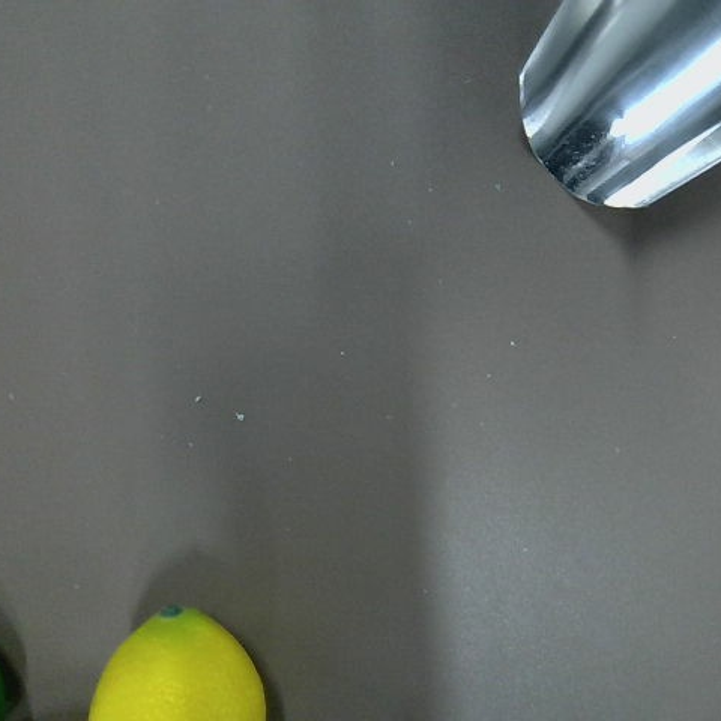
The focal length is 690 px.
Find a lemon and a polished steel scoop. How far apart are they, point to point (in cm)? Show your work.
Lemon: pixel (179, 669), depth: about 25.9 cm
Polished steel scoop: pixel (643, 90), depth: about 25.7 cm
Difference in the image plane: about 27.6 cm
Depth difference = 25.9 - 25.7 = 0.2 cm
Total distance = sqrt(difference in the image plane^2 + depth difference^2) = sqrt(27.6^2 + 0.2^2) = 27.6 cm
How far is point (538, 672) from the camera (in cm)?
30.2
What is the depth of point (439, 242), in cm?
28.6
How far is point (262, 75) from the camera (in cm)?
28.3
